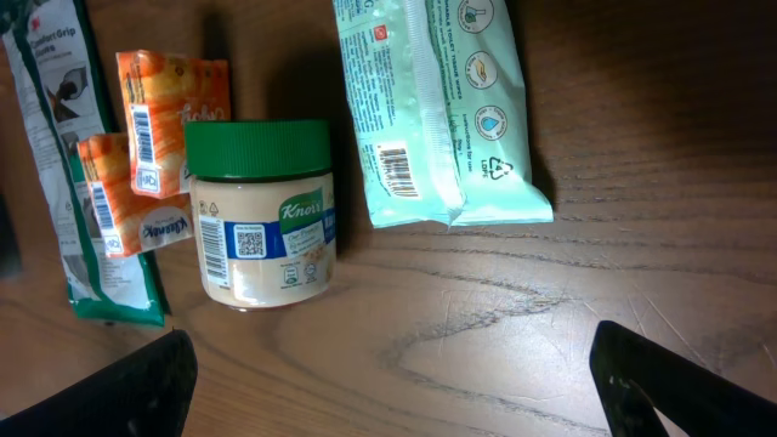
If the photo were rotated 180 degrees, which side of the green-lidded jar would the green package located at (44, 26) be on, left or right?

right

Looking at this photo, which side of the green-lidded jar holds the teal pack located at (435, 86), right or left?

right

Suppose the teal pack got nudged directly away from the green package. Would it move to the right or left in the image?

right

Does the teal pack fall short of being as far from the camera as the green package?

yes

